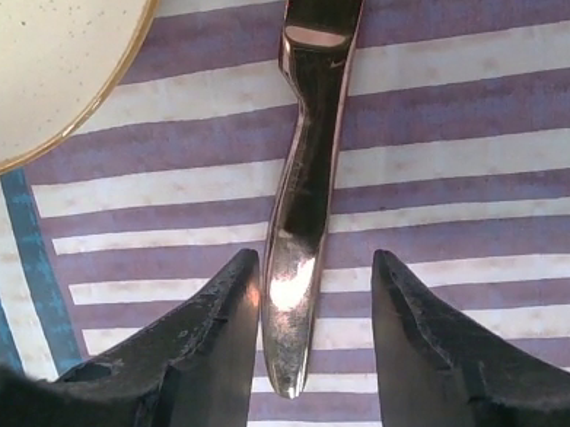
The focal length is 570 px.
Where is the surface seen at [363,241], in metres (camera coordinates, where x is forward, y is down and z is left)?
(0.165, 0.008, -0.023)

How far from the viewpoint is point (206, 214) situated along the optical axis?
17.4cm

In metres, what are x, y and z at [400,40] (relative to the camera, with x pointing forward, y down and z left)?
(0.144, -0.045, -0.030)

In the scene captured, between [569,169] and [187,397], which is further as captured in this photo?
[569,169]

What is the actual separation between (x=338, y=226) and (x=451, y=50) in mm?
58

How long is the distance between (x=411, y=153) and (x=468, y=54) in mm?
30

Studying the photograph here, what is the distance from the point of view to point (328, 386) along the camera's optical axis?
0.608ft

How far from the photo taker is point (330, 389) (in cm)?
18.6

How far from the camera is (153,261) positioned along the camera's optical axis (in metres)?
0.184

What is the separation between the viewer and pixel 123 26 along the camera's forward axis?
13.5 cm

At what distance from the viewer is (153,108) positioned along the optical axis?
0.542 feet

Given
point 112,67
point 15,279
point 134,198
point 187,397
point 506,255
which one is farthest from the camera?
point 15,279

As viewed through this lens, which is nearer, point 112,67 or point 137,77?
point 112,67

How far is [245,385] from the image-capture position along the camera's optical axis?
0.114 m

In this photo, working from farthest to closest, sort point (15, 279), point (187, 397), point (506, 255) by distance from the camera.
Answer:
point (15, 279) > point (506, 255) > point (187, 397)

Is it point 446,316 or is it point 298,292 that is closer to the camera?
point 446,316

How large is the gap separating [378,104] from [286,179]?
33mm

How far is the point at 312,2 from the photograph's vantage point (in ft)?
0.468

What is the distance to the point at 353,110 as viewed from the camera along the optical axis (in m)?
0.153

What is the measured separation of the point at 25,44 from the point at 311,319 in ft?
0.366

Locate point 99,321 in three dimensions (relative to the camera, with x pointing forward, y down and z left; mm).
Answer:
(197, 36, 62)

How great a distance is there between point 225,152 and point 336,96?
37 millimetres

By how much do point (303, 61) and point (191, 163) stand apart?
46 mm
